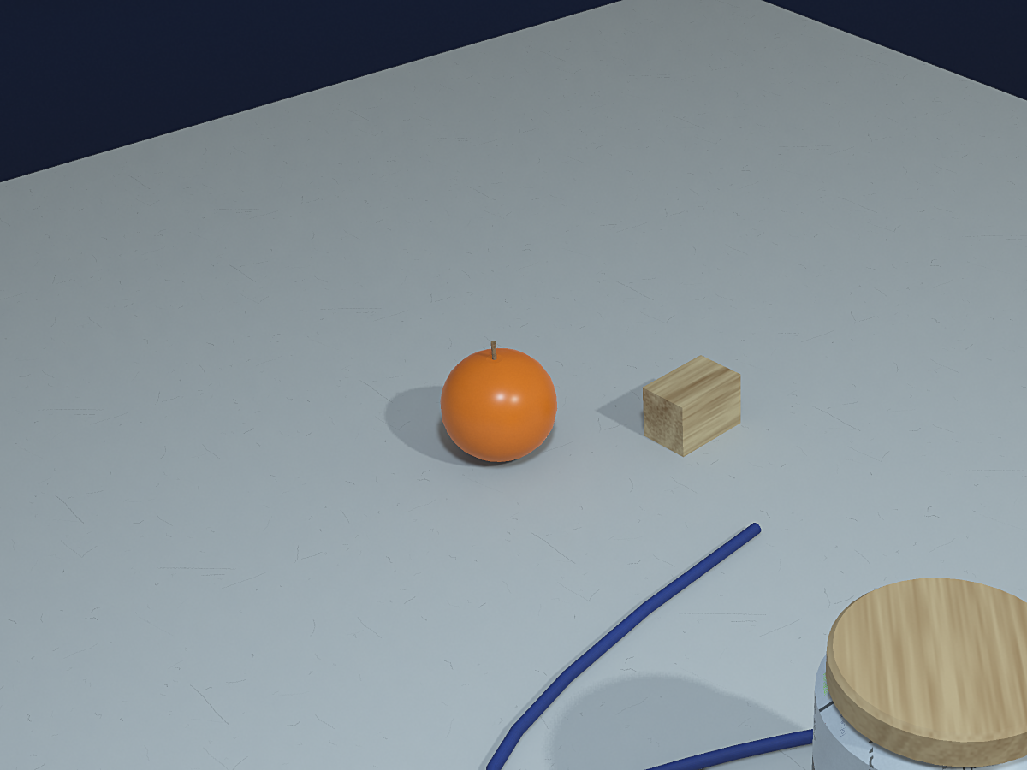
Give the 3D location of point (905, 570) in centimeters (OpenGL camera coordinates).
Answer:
(18.6, -8.8, -78.0)

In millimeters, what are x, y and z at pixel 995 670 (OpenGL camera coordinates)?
(160, -94, -544)

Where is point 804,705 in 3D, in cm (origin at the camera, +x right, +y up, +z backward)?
(12.5, -13.8, -70.8)

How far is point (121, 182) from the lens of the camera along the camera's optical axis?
1223 mm

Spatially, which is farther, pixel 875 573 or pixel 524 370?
pixel 524 370

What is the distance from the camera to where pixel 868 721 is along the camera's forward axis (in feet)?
1.759

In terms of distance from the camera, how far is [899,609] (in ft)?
1.880

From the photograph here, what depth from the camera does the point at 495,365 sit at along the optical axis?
0.855 m

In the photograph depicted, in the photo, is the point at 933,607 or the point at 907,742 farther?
the point at 933,607

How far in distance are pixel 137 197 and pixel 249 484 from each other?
1.299ft

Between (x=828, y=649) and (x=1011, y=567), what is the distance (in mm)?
251

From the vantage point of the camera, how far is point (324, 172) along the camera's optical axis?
3.979 ft

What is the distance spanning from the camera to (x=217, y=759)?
70.6 cm

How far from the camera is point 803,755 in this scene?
68.3 centimetres

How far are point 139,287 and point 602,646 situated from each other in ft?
1.567

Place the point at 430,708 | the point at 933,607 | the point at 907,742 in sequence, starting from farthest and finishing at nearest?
the point at 430,708 → the point at 933,607 → the point at 907,742

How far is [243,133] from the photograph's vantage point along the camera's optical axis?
128.7 centimetres

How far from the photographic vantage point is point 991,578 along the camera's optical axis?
0.770 metres

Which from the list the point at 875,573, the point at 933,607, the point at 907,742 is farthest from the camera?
the point at 875,573

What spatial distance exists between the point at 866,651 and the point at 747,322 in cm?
44.8

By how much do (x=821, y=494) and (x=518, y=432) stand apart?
158mm

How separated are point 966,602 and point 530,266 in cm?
53.6
